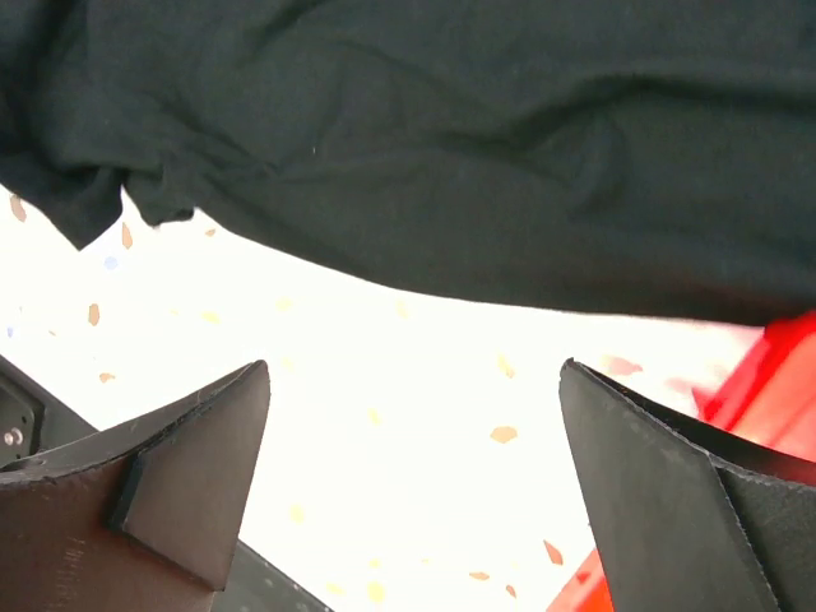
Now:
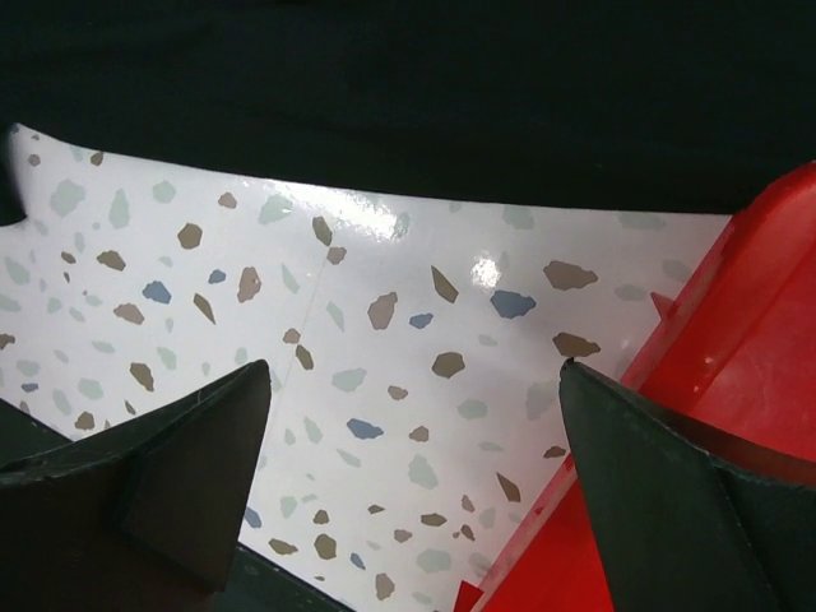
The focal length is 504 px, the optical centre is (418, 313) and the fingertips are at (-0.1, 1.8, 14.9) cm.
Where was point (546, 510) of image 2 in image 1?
[594, 574]
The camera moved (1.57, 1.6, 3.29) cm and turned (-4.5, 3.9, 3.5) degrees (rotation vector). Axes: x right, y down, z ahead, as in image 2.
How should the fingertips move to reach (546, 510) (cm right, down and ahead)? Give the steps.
Same point in image 1: (594, 574)
Lens distortion: small, but the parallax is too slight for a reliable depth
Depth by eye ~ 15.7 cm
Right of the camera = (x - centre x) * depth / focal length = (546 - 418) * 15.7 / 504 = 4.0 cm
Down from the camera = (y - centre y) * depth / focal length = (510 - 313) * 15.7 / 504 = 6.1 cm
Offset = (right, down, depth) - fingertips = (4.0, 6.1, 15.7) - (-0.1, 1.8, 14.9) = (4.1, 4.3, 0.8) cm
Would closing now pinch that exact spot? no
